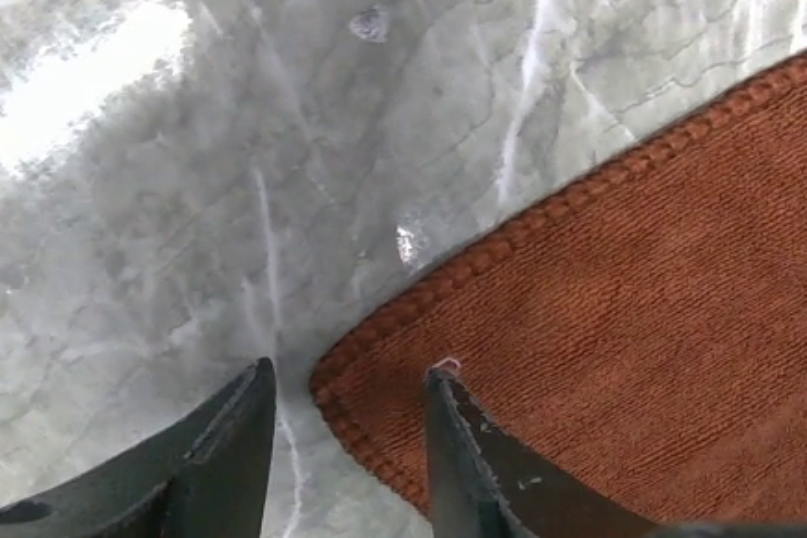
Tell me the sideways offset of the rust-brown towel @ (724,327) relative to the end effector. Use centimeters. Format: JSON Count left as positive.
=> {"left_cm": -8.4}
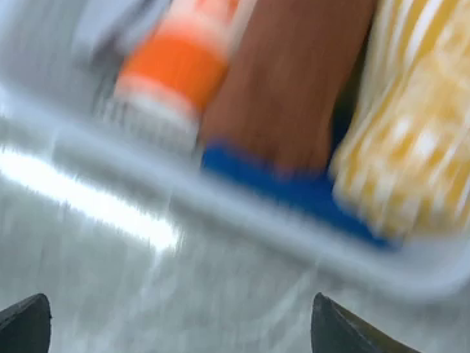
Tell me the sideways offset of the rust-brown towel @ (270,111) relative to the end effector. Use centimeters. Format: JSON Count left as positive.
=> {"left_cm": -4.8}
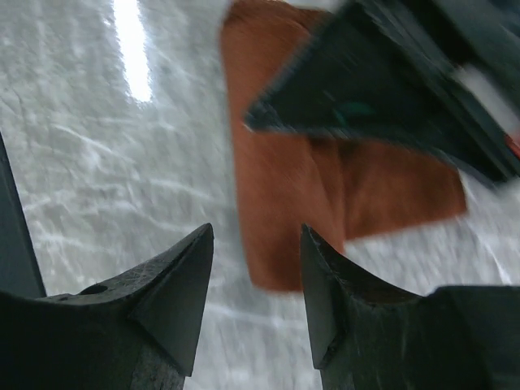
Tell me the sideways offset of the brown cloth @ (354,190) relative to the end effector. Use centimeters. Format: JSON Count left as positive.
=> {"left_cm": -6.4}
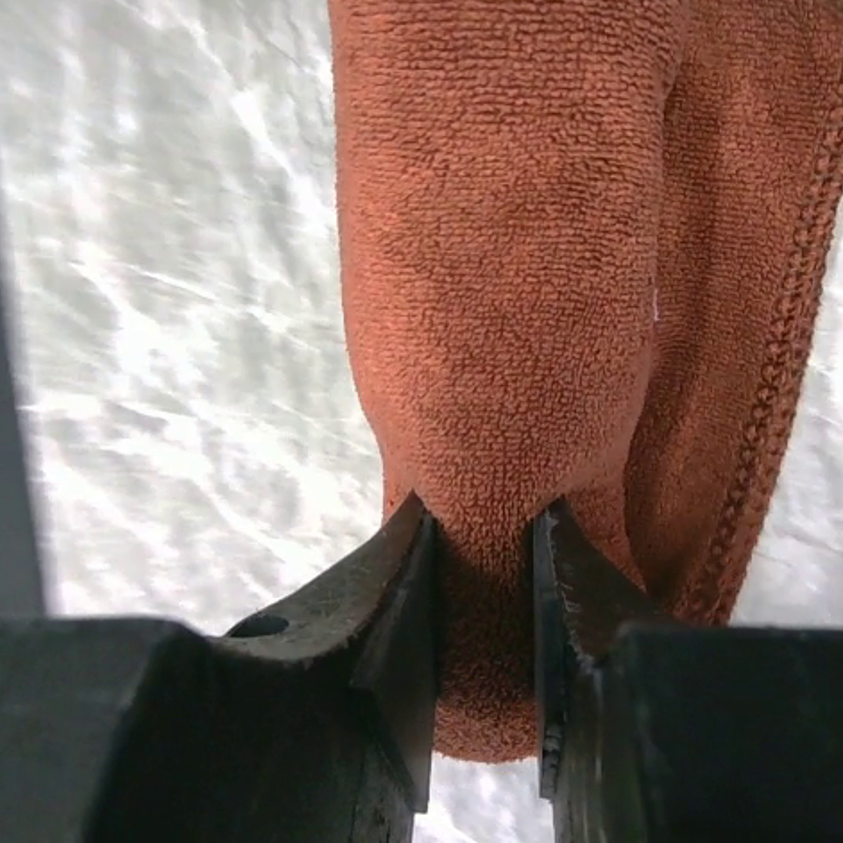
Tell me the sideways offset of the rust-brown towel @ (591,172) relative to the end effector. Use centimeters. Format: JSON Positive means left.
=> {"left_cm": -1.7}
